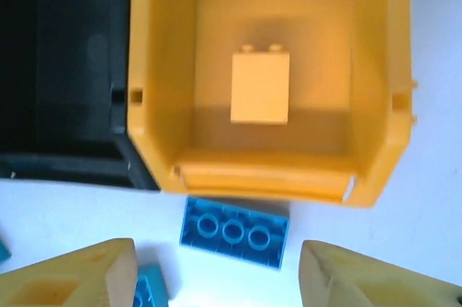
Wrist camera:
[request] Are the robot's fingers to the left of the blue brick at (235, 231)?
[reply] Yep.
[request] Tell me: which way should the gripper move sideways to avoid the yellow bin at (161, 46), left or right?
[reply] Right.
[request] Image question: is the yellow bin at (161, 46) up or down from the blue brick at (235, 231)?
[reply] Up.
[request] So if the arm pushes the gripper 6.1 centimetres forward, do the fingertips end up past the yellow bin at (161, 46) or not?
[reply] Nope.
